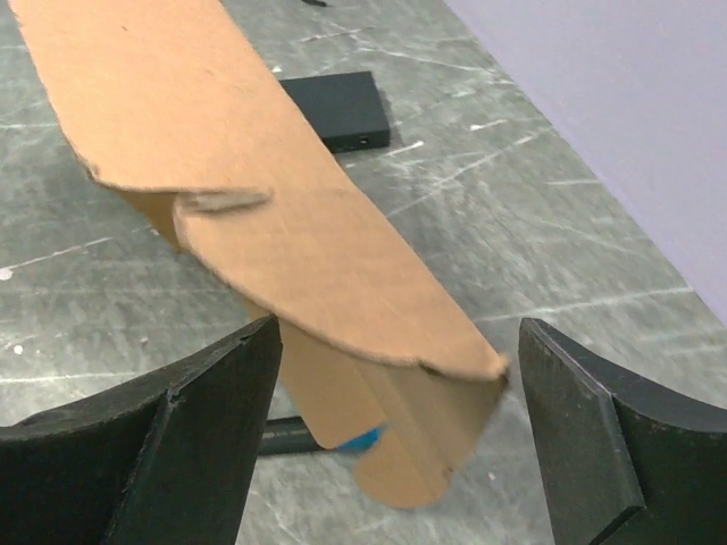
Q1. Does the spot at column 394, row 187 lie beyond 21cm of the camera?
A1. yes

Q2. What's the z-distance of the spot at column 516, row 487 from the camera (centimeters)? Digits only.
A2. 36.1

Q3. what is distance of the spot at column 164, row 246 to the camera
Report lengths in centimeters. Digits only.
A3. 47.8

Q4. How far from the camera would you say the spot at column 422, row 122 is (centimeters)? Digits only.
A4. 56.6

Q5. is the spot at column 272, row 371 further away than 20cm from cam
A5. no

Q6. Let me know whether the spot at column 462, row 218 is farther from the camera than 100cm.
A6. no

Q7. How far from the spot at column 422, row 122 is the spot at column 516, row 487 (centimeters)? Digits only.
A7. 39.7

